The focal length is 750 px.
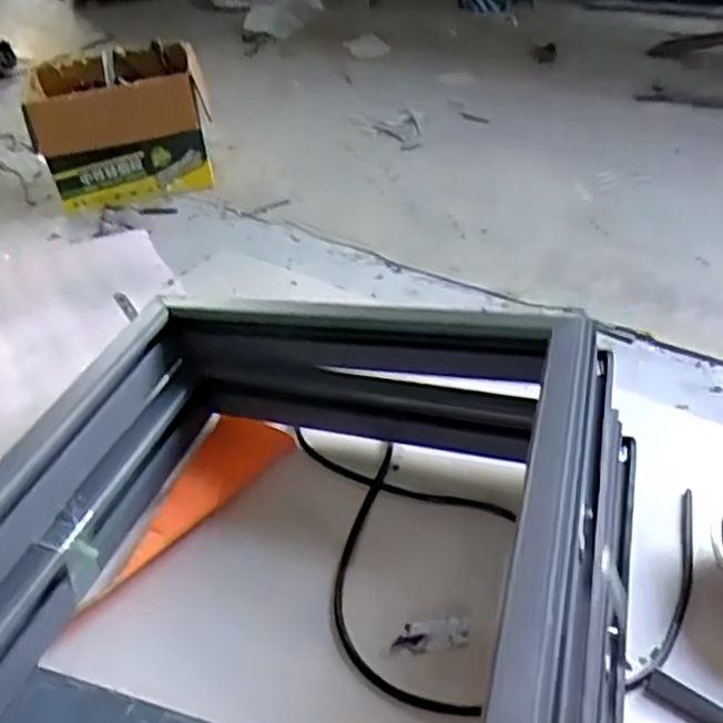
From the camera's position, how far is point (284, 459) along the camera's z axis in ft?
3.085

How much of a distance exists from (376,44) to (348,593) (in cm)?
182.2

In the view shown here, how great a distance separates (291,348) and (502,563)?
1.138 feet

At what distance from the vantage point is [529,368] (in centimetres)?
82.6

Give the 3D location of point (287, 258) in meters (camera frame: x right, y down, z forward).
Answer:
(-0.139, -0.193, 1.412)

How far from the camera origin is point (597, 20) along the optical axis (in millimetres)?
1937

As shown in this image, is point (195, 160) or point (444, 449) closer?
point (444, 449)

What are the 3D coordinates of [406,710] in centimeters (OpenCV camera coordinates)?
(4.2, 32.8, 70.8)

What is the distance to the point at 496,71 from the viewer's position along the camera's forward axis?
2050 millimetres

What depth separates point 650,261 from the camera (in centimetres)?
124.9

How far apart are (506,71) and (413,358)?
1434 mm

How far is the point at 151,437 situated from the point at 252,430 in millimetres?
166

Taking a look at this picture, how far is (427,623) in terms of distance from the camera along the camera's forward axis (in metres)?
0.765

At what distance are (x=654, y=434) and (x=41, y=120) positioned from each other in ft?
3.937

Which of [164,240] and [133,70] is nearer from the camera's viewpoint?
[164,240]

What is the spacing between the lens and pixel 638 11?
182.3cm

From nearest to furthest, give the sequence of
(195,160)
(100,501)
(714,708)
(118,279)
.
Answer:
1. (714,708)
2. (100,501)
3. (118,279)
4. (195,160)

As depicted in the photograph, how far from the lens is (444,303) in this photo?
4.103 feet

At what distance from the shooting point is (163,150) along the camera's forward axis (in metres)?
1.515

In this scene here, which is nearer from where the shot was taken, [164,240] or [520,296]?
[520,296]

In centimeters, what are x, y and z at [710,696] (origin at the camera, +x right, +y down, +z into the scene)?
(31.5, 30.3, 67.9)

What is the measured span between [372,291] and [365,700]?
0.717 meters

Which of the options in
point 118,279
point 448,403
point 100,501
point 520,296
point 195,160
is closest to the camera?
point 100,501
